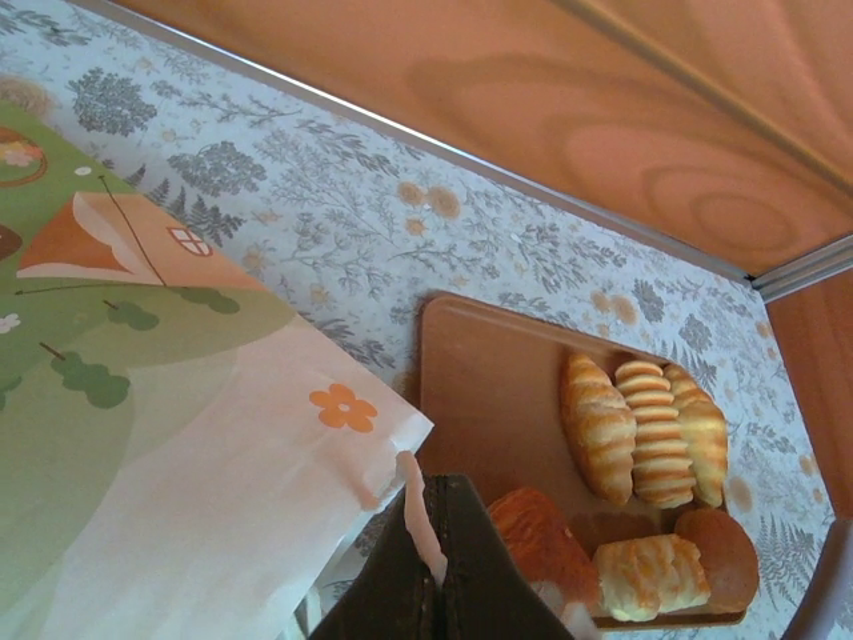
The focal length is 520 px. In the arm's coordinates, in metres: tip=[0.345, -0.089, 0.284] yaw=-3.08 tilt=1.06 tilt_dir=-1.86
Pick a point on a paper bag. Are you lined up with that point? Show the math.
Paper bag: at (161, 402)
Spot straight below the gripper: (192, 568)
Error right in the image ≈ -0.042 m
Error up in the image ≈ 0.060 m
Image right, in the arm's axes = (cos(yaw), sin(yaw)) = (cos(-3.08), sin(-3.08)) = (-0.998, -0.062)
Image up, in the arm's axes = (-sin(yaw), cos(yaw)) = (0.062, -0.998)
Move = error right × image right + error up × image up = -0.042 × (-0.998, -0.062) + 0.060 × (0.062, -0.998) = (0.046, -0.057) m
Target = tip + move = (0.345, -0.089) + (0.046, -0.057) = (0.391, -0.146) m
Length of the move = √(0.046² + (-0.057)²) = 0.073 m
Lined up (within 0.02 m)? 0.073 ≥ 0.02, so no
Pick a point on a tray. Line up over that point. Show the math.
Tray: at (487, 387)
Spot straight below the gripper: (192, 568)
Error right in the image ≈ 0.217 m
Error up in the image ≈ 0.156 m
Image right, in the arm's axes = (cos(yaw), sin(yaw)) = (cos(-3.08), sin(-3.08)) = (-0.998, -0.062)
Image up, in the arm's axes = (-sin(yaw), cos(yaw)) = (0.062, -0.998)
Move = error right × image right + error up × image up = 0.217 × (-0.998, -0.062) + 0.156 × (0.062, -0.998) = (-0.207, -0.169) m
Target = tip + move = (0.345, -0.089) + (-0.207, -0.169) = (0.138, -0.258) m
Length of the move = √((-0.207)² + (-0.169)²) = 0.267 m
Lined up before the move (within 0.02 m)? 0.267 ≥ 0.02, so no
